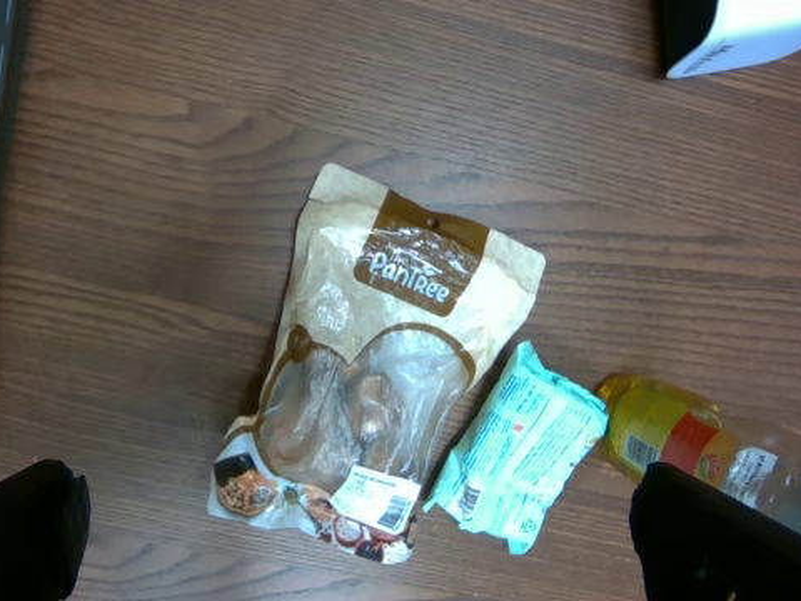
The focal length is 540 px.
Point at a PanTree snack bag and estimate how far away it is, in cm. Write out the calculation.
Pixel: (379, 361)
Edge pixels: (304, 531), (435, 212)
Span in the image = √((435 − 304)² + (531 − 212)²) = 345 px
Actual span ≈ 21.4 cm
Distance = focal length × actual span / span in the image = 540 × 21.4 / 345 = 33.5 cm
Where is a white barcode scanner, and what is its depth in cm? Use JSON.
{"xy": [756, 34], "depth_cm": 29.5}
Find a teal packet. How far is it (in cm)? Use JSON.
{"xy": [519, 449], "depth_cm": 34.0}
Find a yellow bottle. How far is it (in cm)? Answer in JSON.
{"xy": [681, 438], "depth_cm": 29.0}
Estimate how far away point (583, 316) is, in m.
0.362
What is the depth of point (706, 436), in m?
0.276
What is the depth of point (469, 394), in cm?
36.1
